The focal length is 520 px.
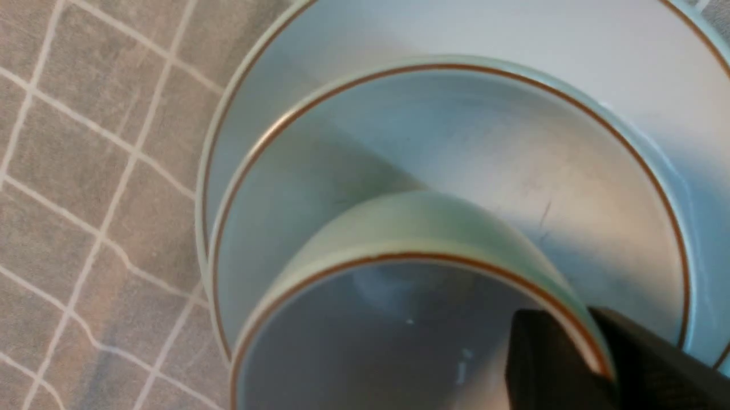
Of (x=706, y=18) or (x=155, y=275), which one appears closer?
(x=706, y=18)

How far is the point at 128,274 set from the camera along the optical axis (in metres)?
0.206

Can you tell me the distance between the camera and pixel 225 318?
0.182 meters

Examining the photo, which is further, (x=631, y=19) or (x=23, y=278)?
(x=23, y=278)

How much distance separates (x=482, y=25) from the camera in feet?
0.493

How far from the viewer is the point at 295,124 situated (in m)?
0.166

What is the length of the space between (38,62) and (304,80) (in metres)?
0.108

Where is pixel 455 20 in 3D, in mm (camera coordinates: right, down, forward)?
(24, -57, 151)

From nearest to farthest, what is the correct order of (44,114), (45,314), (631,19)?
(631,19) → (44,114) → (45,314)

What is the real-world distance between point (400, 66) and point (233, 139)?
0.058 m

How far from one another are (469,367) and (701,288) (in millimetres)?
75

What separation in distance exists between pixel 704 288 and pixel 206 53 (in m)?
0.177

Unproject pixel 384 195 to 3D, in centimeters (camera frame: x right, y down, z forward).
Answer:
(0.3, -0.6, 16.9)

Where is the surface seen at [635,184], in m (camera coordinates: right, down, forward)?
(0.078, -0.009, 0.155)

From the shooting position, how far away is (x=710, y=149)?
14.5cm

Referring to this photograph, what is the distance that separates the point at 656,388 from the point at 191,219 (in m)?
0.162

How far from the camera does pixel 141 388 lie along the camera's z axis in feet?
0.715

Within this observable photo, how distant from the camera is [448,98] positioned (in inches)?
6.21

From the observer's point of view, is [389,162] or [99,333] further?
[99,333]

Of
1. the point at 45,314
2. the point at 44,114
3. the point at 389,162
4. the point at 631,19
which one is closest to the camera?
the point at 631,19

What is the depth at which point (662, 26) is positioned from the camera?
0.139m

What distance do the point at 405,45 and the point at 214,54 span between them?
0.068 meters

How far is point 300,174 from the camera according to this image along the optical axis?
0.170m
